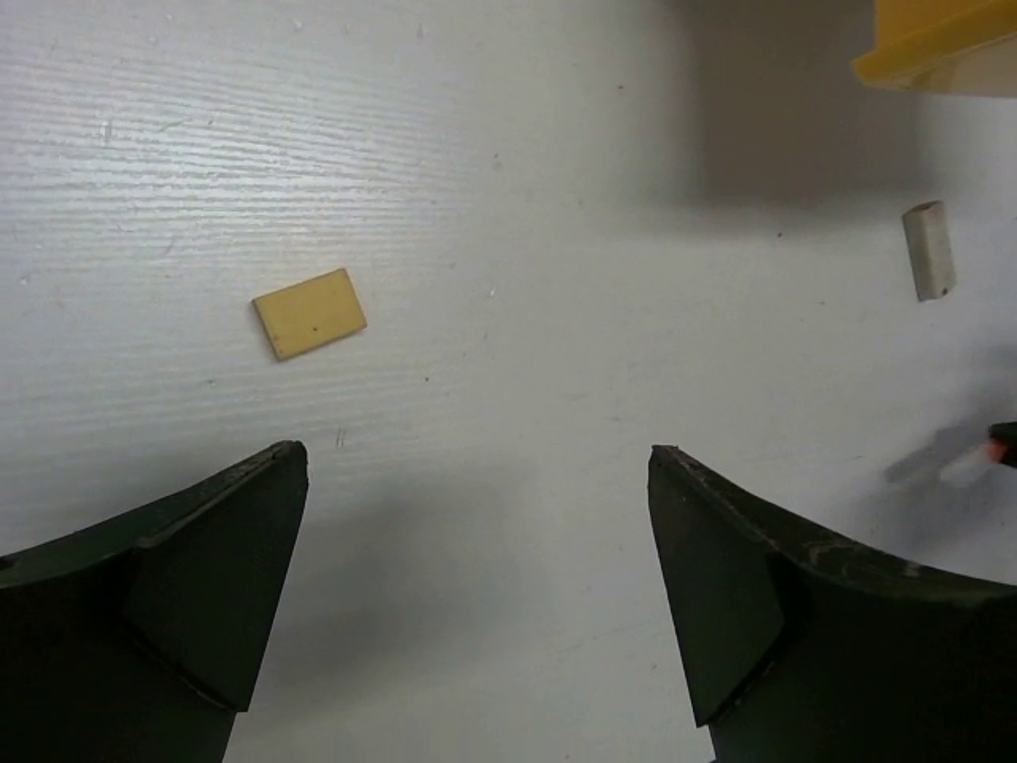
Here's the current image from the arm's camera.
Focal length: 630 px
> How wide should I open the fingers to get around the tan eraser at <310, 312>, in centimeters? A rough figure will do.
2cm or so.
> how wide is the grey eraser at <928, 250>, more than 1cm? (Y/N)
Y
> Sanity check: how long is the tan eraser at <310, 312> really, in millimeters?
Maybe 33mm.
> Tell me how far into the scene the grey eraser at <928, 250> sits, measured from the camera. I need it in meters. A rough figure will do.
The grey eraser at <928, 250> sits about 0.36m away.
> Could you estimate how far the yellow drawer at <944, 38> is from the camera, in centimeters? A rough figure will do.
I'd estimate 17cm.
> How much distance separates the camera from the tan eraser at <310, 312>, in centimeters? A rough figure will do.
21cm, roughly.
